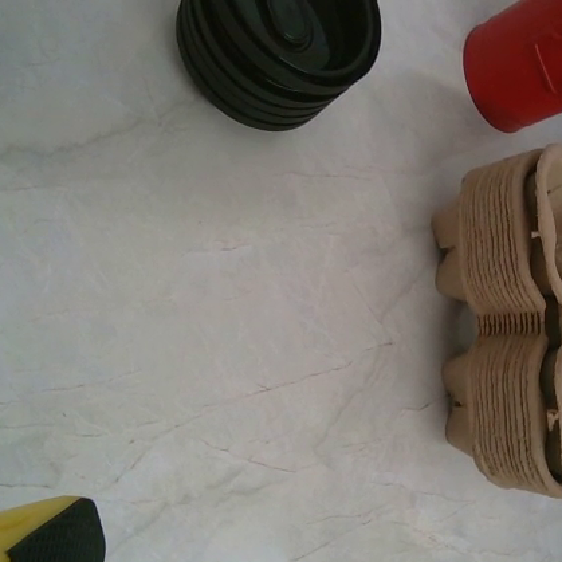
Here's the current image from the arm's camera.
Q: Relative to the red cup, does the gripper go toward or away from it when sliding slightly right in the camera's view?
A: Toward.
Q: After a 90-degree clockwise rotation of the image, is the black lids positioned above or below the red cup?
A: Above.
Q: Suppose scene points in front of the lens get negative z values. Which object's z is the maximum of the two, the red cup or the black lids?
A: The black lids.
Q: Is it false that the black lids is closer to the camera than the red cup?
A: No.
